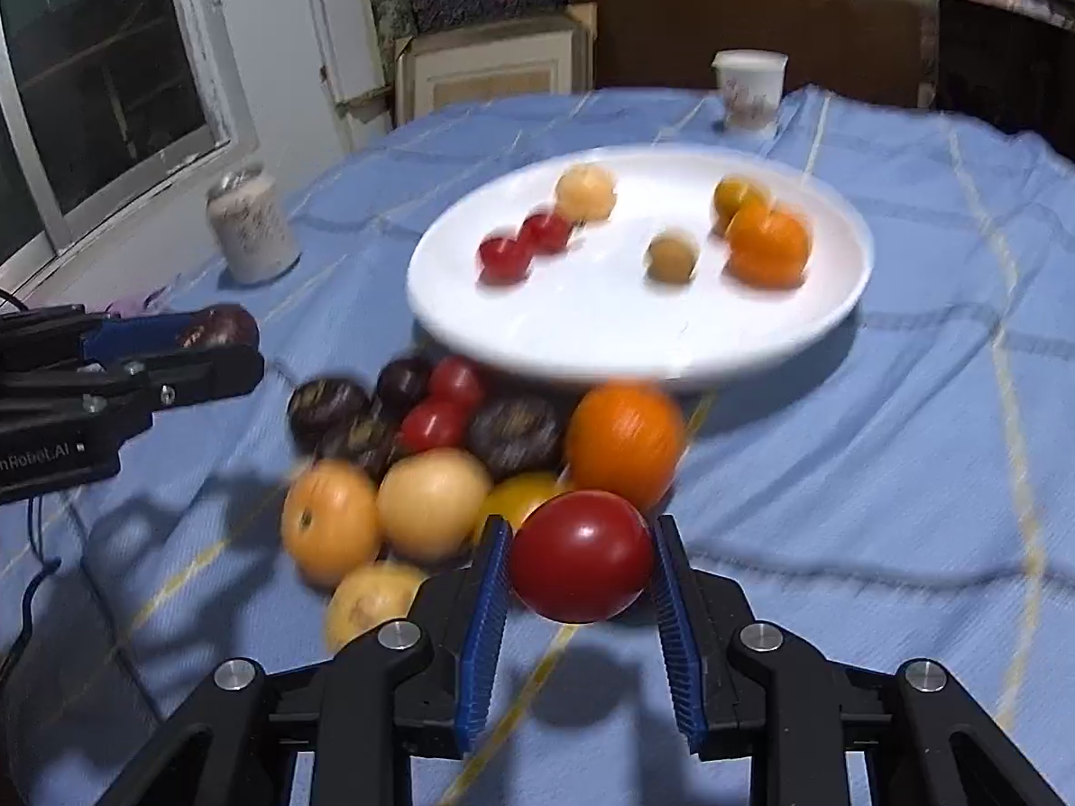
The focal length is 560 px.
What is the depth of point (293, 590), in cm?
18.9
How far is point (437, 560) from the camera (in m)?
0.19
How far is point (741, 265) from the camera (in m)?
0.28
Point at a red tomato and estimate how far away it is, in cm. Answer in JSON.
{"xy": [582, 555], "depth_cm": 10.6}
